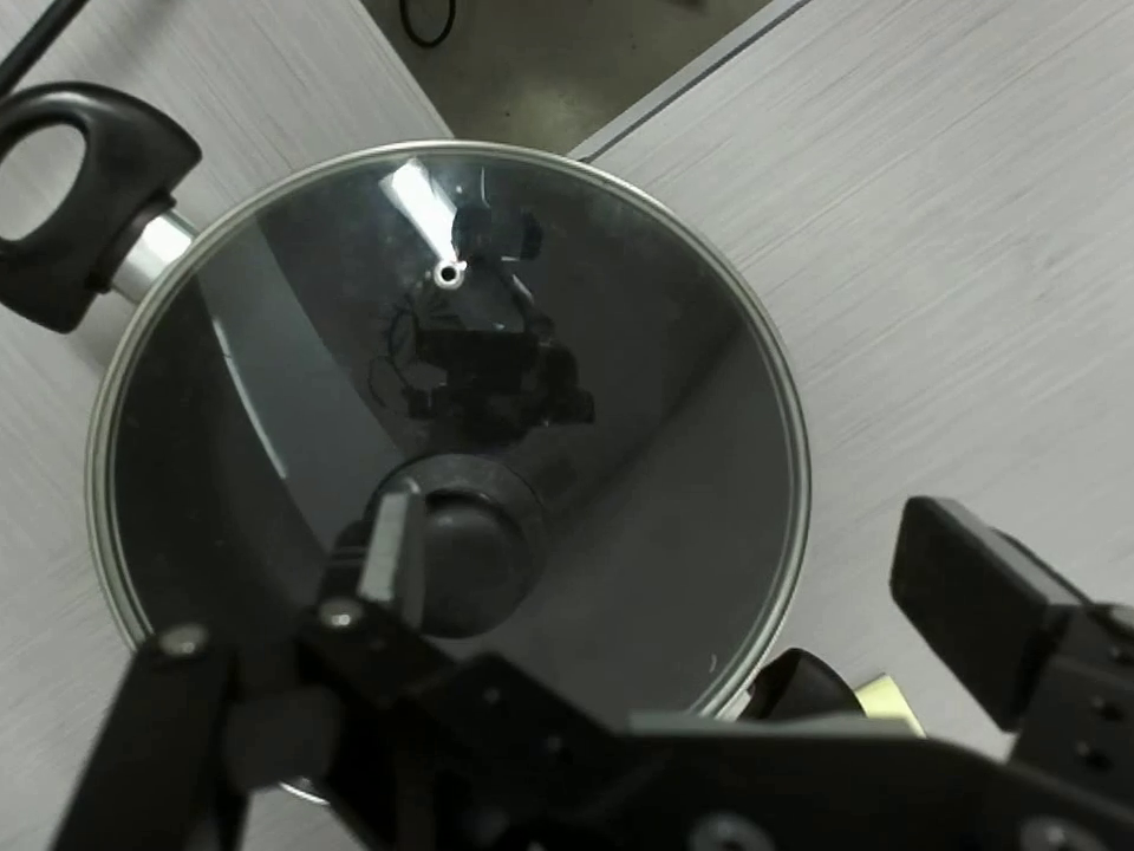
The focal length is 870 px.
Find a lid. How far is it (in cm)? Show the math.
Position in the image: (451, 323)
Edges: (117, 356), (806, 477)
Apparent span = √((806 - 117)² + (477 - 356)²) = 700 px
True span ≈ 23.2 cm
Distance = focal length · true span / apparent span = 870 · 23.2 / 700 = 28.8 cm
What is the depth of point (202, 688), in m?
0.10
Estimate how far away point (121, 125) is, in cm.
26.8
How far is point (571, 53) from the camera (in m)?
1.20
